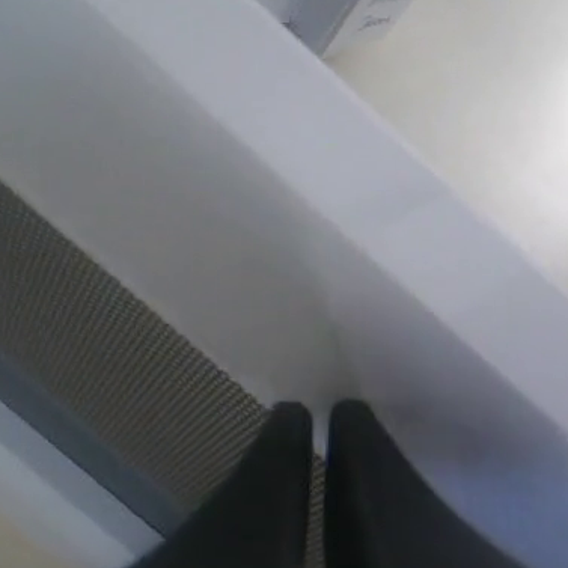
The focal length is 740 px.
fingertips—the microwave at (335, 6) distance in inches? -> 14.3 inches
